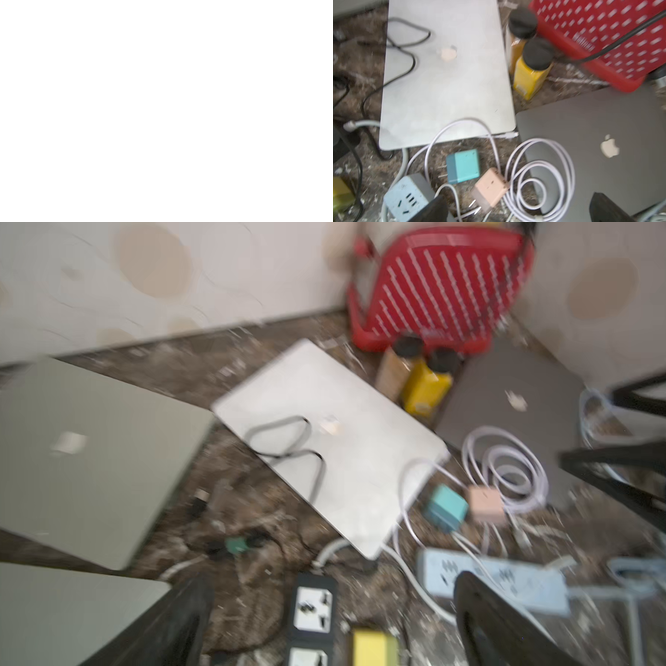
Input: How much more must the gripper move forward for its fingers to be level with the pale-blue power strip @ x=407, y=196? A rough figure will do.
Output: 7 cm
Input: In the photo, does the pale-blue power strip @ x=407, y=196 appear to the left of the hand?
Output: Yes
